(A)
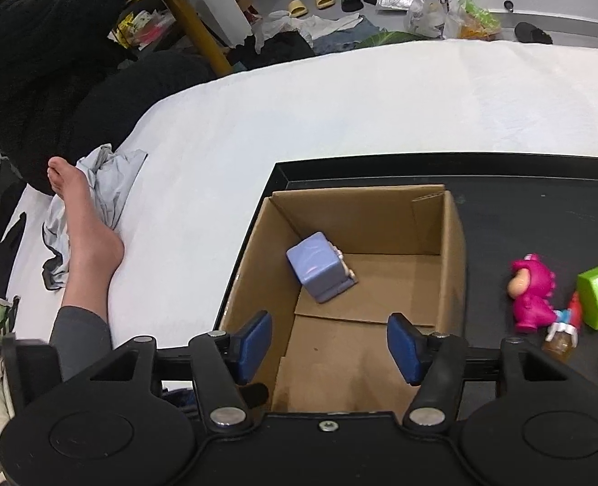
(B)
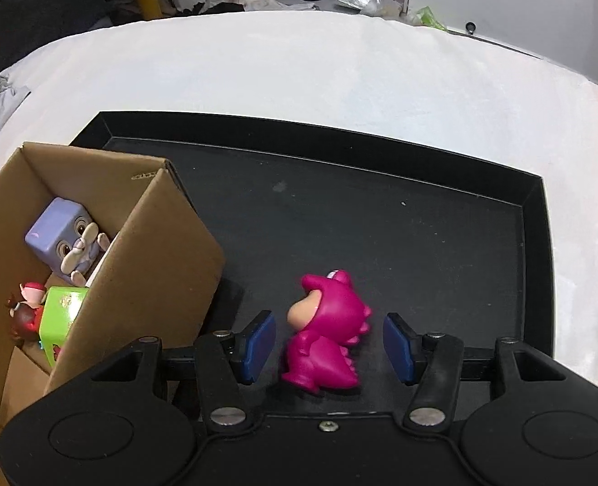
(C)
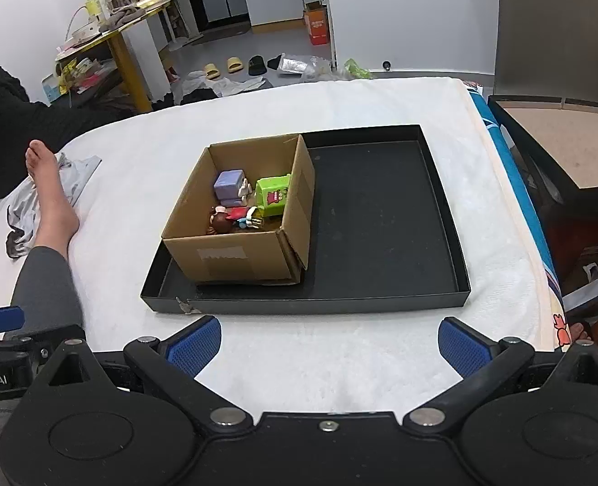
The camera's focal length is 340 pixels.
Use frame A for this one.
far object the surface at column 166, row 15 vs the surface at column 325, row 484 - The surface at column 166, row 15.
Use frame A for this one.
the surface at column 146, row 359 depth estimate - 3.0 inches.
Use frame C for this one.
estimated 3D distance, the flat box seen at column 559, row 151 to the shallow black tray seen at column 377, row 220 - 17.0 inches.
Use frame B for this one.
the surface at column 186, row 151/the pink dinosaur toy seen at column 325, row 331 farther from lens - The surface at column 186, row 151.
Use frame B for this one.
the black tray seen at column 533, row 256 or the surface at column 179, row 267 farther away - The black tray seen at column 533, row 256.
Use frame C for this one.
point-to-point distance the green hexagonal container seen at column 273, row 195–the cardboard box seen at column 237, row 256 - 4.4 inches.
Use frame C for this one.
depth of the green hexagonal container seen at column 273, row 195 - 17.6 inches.
